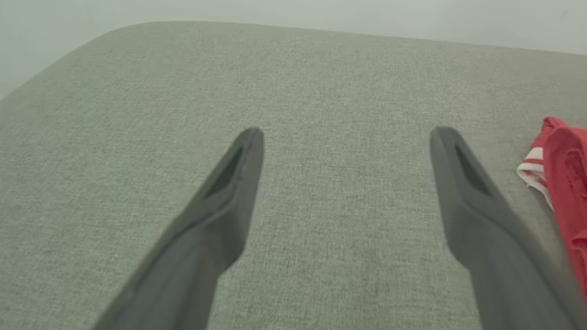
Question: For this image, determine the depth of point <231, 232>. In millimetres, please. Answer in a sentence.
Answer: Point <231, 232> has a depth from the camera of 89 millimetres.

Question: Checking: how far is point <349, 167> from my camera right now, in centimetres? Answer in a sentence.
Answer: In camera coordinates, point <349, 167> has a depth of 26.4 centimetres.

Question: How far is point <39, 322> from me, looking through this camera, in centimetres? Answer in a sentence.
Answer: Looking through the camera, point <39, 322> is about 20.5 centimetres away.

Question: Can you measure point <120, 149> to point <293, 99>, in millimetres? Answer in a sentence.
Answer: Between point <120, 149> and point <293, 99>, the distance is 127 millimetres.

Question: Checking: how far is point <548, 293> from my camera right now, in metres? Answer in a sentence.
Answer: The estimated depth of point <548, 293> from the camera is 0.060 metres.

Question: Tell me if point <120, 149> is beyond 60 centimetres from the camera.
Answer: Nope

